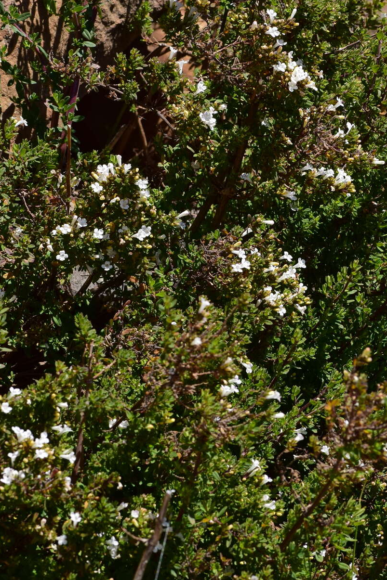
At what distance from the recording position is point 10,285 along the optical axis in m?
3.06

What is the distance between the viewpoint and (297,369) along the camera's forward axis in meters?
3.22

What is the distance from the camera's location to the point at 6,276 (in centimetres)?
310

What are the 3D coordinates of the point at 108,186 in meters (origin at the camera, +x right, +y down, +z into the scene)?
(-0.29, -0.36, 2.94)

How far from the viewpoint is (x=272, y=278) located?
2.95 metres

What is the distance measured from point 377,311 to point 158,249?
2.96 ft

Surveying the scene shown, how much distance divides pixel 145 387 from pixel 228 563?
1.90 feet

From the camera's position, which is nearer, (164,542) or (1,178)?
(164,542)

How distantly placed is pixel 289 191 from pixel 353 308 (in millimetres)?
521

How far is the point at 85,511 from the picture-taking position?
2.21 meters

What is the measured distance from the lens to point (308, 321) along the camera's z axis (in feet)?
10.5

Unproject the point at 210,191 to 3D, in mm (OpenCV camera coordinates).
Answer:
(68, -399, 3410)

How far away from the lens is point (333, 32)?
382cm

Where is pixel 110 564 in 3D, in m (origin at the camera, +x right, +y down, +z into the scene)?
(-0.24, 0.78, 2.44)

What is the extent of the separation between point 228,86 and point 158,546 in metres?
2.10

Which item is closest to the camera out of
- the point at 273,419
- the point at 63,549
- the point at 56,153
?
the point at 63,549

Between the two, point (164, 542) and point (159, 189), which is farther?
point (159, 189)

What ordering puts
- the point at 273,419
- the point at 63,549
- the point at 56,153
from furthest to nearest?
the point at 56,153, the point at 273,419, the point at 63,549

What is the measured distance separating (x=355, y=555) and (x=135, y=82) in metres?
2.09

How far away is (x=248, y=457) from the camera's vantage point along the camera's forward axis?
8.37 feet

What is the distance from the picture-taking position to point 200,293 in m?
3.05

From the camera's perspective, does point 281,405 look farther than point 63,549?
Yes

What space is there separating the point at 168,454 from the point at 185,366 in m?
0.27
